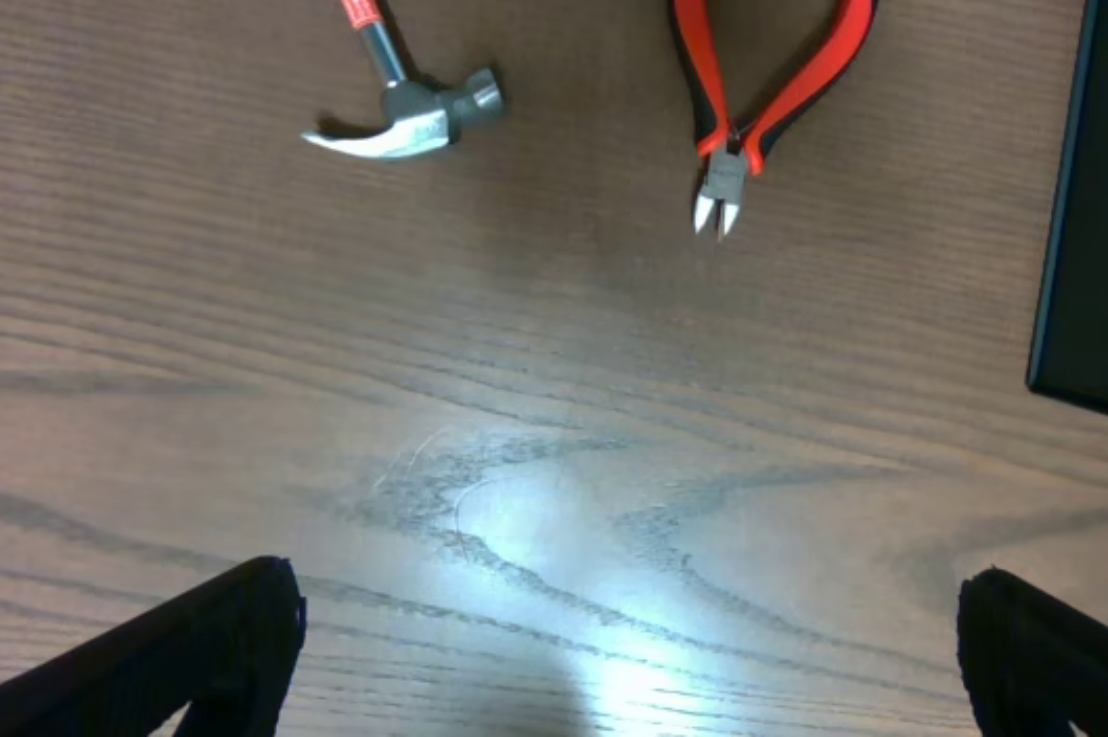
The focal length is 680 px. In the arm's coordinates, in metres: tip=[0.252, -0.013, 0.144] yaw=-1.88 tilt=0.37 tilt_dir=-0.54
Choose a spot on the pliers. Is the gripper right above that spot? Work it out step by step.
Pliers: at (736, 147)
Going straight down, the gripper lands at: (597, 411)
Error right in the picture ≈ 0.048 m
Error up in the picture ≈ 0.094 m
Picture right, in the arm's axes = (cos(yaw), sin(yaw)) = (cos(-1.88), sin(-1.88)) = (-0.304, -0.953)
Picture up, in the arm's axes = (-sin(yaw), cos(yaw)) = (0.953, -0.304)
Move = error right × picture right + error up × picture up = 0.048 × (-0.304, -0.953) + 0.094 × (0.953, -0.304) = (0.075, -0.074) m
Goal = tip + move = (0.252, -0.013) + (0.075, -0.074) = (0.327, -0.087) m
Distance to move = √(0.075² + (-0.074)²) = 0.105 m
Lined up (within 0.02 m)? 0.105 ≥ 0.02, so no
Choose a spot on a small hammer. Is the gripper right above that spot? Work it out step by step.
Small hammer: at (428, 112)
Going straight down, the gripper lands at: (597, 411)
Error right in the picture ≈ -0.056 m
Error up in the picture ≈ 0.102 m
Picture right, in the arm's axes = (cos(yaw), sin(yaw)) = (cos(-1.88), sin(-1.88)) = (-0.304, -0.953)
Picture up, in the arm's axes = (-sin(yaw), cos(yaw)) = (0.953, -0.304)
Move = error right × picture right + error up × picture up = -0.056 × (-0.304, -0.953) + 0.102 × (0.953, -0.304) = (0.114, 0.022) m
Goal = tip + move = (0.252, -0.013) + (0.114, 0.022) = (0.366, 0.009) m
Distance to move = √(0.114² + 0.022²) = 0.116 m
Lined up (within 0.02 m)? 0.116 ≥ 0.02, so no
